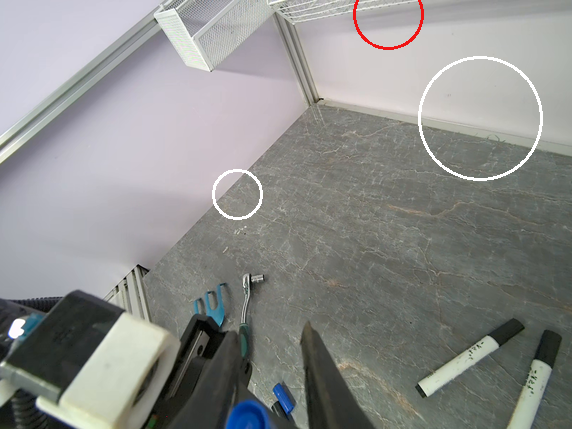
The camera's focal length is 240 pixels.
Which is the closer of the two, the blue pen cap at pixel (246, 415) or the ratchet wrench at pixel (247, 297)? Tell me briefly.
The blue pen cap, I think.
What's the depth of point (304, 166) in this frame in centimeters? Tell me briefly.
Somewhere near 60.8 cm.
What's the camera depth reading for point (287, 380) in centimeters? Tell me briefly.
Around 36.9 cm.
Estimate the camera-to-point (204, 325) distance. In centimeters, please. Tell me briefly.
Looks like 17.2 cm.
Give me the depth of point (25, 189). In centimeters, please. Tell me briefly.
Roughly 46.4 cm.
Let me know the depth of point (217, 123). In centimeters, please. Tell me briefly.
Maybe 64.1 cm.
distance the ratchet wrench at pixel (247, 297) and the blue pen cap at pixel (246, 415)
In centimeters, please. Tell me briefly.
Best guess: 38.8 cm.
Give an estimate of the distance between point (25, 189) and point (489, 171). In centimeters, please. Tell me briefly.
Roughly 87.2 cm.
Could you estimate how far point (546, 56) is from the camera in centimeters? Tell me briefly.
34.4 cm, roughly.
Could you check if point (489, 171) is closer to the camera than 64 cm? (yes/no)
yes
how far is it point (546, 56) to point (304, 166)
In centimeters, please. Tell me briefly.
Estimated: 41.8 cm.
